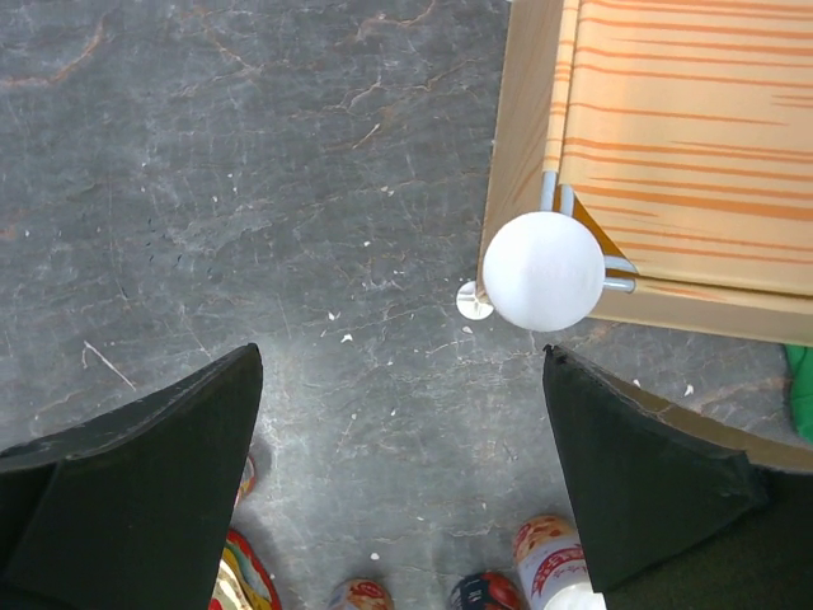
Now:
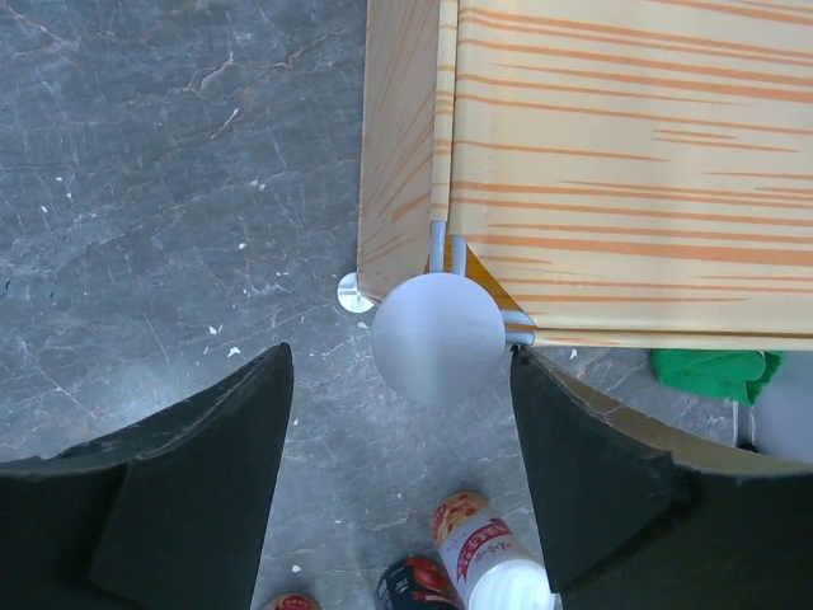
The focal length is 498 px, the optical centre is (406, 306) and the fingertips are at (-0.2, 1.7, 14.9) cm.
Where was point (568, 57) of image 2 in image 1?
[686, 31]
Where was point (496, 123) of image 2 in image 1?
[611, 90]
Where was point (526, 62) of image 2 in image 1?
[644, 37]
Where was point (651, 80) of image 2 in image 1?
[765, 49]
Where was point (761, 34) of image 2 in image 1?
out of view
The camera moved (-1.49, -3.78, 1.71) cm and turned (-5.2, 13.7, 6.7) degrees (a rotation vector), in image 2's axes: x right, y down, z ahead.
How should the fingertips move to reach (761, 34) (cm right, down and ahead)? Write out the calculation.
In image 1: out of view, so can't triangulate
Depth by eye ≈ 14.8 cm
Right of the camera ≈ 10.7 cm
Down from the camera ≈ -8.2 cm
Offset = (right, down, depth) − fingertips = (10.7, -8.2, 14.8) − (-0.2, 1.7, 14.9) = (10.9, -9.9, -0.1) cm
Is that point where the fingertips would close? no
